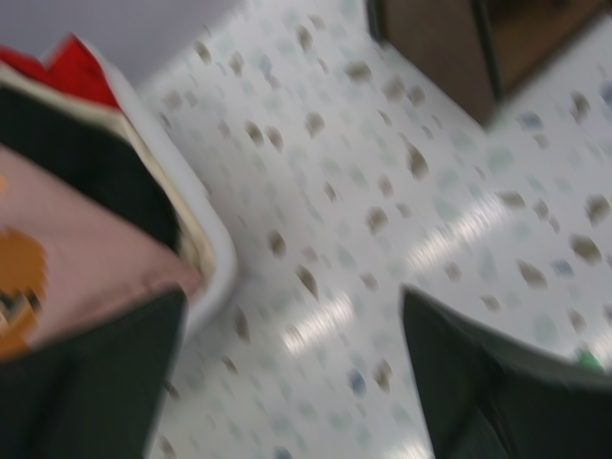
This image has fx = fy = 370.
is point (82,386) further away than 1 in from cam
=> Yep.
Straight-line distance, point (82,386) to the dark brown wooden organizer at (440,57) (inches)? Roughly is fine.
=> 12 in
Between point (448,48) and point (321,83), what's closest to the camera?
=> It's point (448,48).
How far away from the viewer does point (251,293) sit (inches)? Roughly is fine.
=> 13 in.
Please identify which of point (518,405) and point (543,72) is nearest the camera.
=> Point (518,405), by the look of it.
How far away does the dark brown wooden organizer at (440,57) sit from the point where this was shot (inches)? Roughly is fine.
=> The camera is 11 in from the dark brown wooden organizer at (440,57).
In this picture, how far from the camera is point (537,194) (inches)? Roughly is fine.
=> Approximately 11 in.
